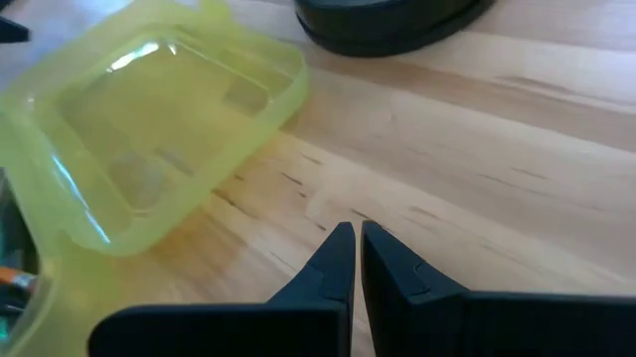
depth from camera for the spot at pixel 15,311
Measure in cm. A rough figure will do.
About 16 centimetres.
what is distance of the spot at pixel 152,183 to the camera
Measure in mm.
About 190 millimetres.
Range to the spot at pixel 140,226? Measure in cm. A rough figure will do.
About 16 centimetres.
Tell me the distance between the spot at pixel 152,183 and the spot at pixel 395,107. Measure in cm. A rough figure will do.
About 15 centimetres.
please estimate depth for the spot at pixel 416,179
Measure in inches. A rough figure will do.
About 5 inches.
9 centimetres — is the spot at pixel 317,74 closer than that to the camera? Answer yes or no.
No.
